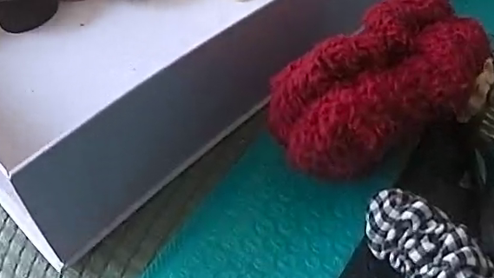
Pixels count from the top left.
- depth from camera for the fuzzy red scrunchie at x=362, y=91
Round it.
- The fuzzy red scrunchie at x=362, y=91 sits about 0.18 m away.
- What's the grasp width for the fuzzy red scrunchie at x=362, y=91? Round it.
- About 0.04 m.
